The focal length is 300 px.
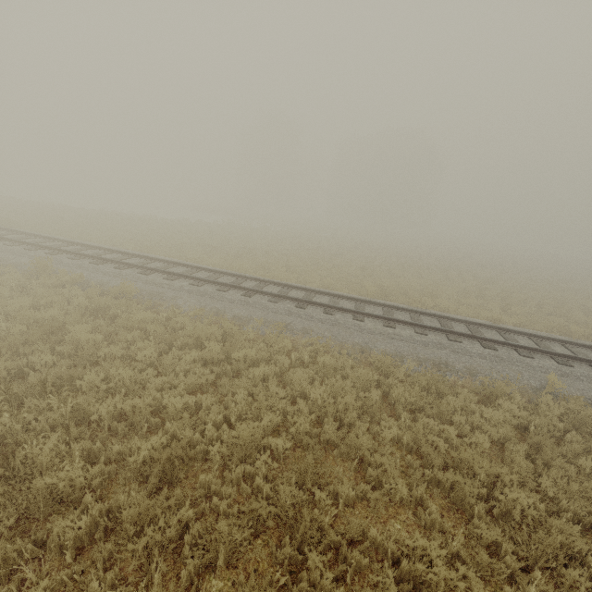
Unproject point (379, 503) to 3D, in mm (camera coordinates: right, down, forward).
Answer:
(1295, 3212, 4578)

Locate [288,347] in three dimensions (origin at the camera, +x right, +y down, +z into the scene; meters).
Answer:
(-0.23, 1.47, 8.49)

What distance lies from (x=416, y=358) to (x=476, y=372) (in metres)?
1.69

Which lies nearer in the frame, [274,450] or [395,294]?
[274,450]

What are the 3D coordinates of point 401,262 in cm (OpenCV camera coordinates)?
(895, -285, 2500)

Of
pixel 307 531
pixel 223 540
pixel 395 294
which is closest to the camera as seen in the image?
pixel 223 540

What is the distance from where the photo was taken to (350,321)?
10.4 metres

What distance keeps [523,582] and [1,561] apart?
20.8ft

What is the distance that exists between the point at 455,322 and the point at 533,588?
29.5 feet

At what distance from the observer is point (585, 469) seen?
18.7ft

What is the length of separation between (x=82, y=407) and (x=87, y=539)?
92.5 inches

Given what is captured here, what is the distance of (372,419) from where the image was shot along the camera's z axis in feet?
22.0

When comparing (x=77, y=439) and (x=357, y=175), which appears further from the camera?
(x=357, y=175)

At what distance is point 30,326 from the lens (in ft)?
26.9

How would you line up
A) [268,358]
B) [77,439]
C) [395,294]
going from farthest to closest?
[395,294]
[268,358]
[77,439]

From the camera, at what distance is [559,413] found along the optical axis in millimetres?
7047

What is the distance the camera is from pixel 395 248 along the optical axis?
3353cm

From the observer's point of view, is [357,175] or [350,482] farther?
[357,175]

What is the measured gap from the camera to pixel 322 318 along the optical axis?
10477 millimetres
